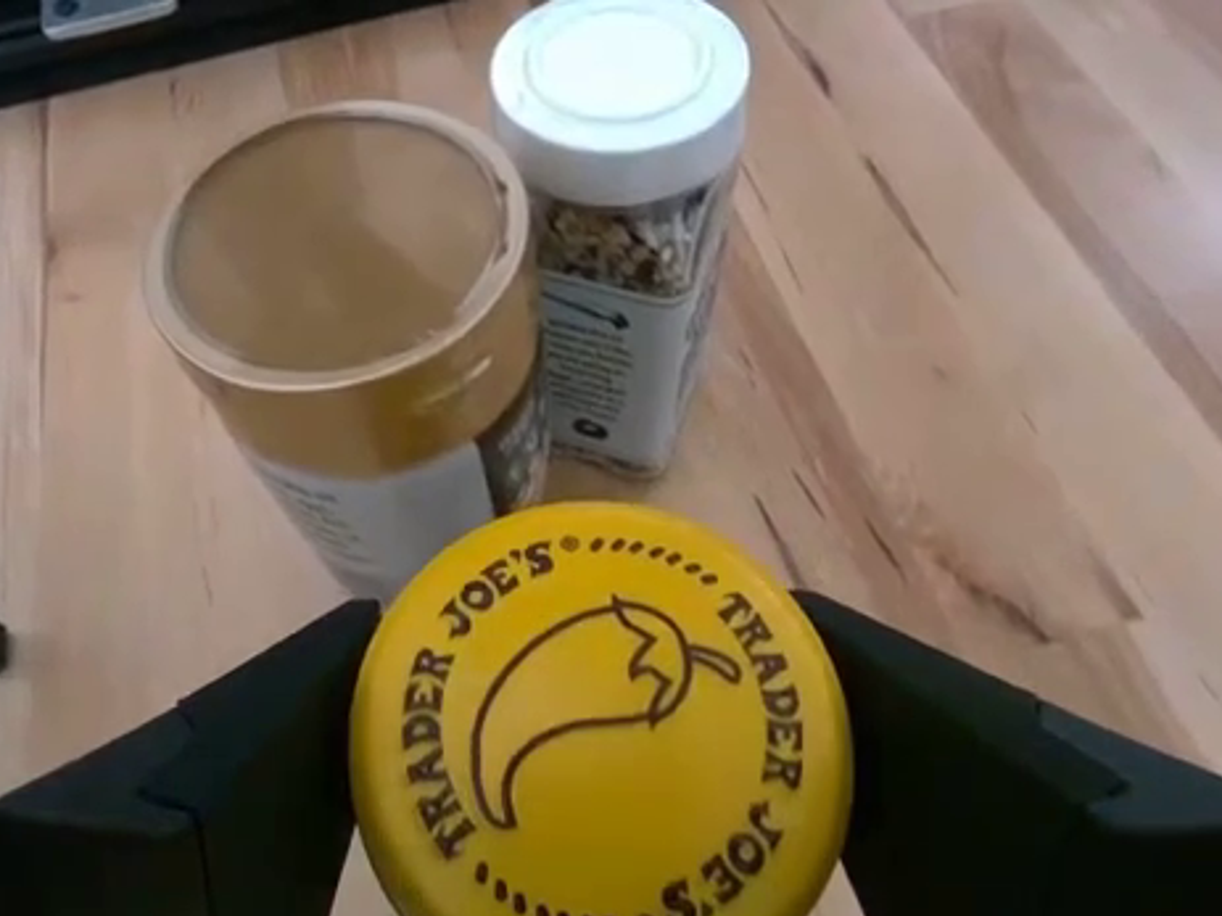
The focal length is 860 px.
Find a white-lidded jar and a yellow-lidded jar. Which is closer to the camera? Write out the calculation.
White-lidded jar: pixel (618, 64), depth ≈ 14.3 cm
Yellow-lidded jar: pixel (603, 727), depth ≈ 7.7 cm
Compare the depths: 7.7 < 14.3
Closer: yellow-lidded jar
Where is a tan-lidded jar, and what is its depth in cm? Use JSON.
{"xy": [354, 265], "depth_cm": 12.8}
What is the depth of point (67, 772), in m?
0.06
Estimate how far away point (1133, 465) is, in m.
0.22
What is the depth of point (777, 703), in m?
0.08
